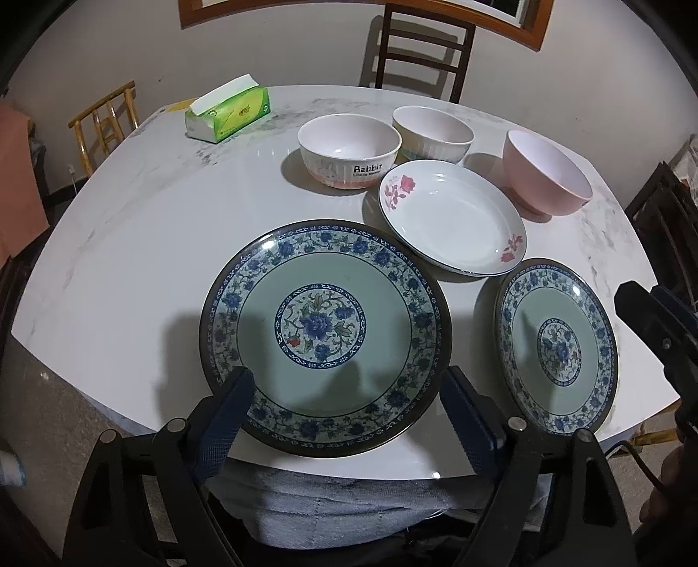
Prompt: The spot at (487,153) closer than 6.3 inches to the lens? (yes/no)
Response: No

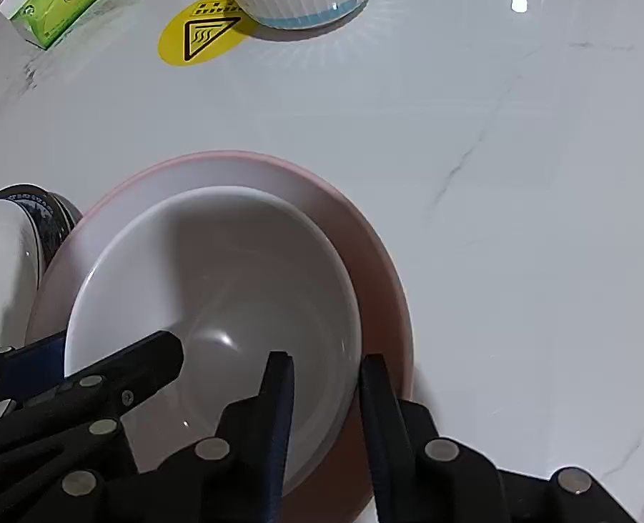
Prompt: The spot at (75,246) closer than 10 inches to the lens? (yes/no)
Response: Yes

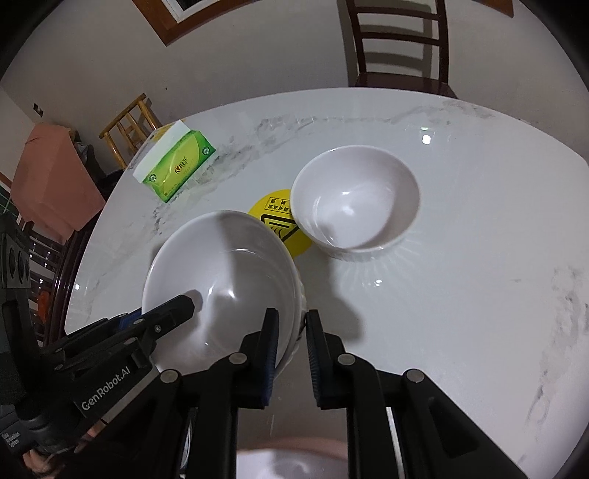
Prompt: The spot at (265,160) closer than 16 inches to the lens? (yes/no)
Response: Yes

